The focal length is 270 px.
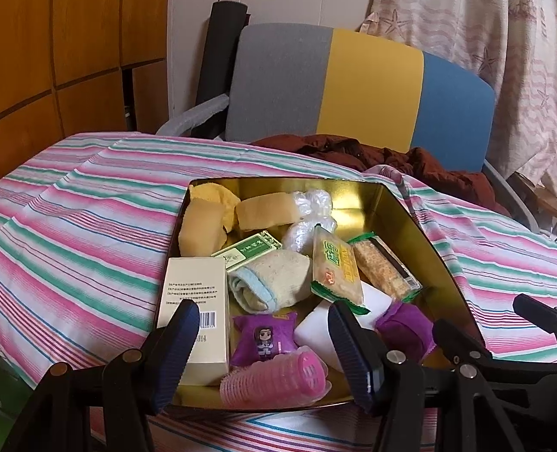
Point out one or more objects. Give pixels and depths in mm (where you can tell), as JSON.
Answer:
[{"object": "folded cloth", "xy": [273, 280], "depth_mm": 218}, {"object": "pink hair roller", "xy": [273, 379], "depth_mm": 132}, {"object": "cream carton", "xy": [193, 294]}, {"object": "gold tin", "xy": [432, 251], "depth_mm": 261}, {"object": "purple character pouch", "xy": [264, 337], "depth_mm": 182}, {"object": "striped tablecloth", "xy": [66, 233], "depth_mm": 289}]

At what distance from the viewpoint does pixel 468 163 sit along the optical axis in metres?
0.879

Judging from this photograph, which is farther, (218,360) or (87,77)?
(87,77)

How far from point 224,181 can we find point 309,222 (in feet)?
0.407

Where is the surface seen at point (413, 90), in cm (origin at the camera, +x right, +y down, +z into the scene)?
(52.4, -51.9, 82.1)

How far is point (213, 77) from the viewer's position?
1.024 m

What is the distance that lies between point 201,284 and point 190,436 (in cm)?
12.2

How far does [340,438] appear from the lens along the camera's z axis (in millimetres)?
152

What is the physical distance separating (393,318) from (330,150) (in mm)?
599

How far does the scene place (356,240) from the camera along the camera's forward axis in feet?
1.025

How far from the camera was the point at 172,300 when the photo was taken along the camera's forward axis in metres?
0.178

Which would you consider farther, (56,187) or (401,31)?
(401,31)

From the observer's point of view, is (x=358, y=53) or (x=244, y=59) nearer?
(x=358, y=53)

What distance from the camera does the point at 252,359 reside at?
0.566ft

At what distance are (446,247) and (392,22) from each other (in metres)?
1.085

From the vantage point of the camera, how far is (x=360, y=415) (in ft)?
0.551

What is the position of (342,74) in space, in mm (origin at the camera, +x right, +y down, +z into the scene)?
(247, -570, 861)

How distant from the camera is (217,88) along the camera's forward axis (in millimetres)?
1046
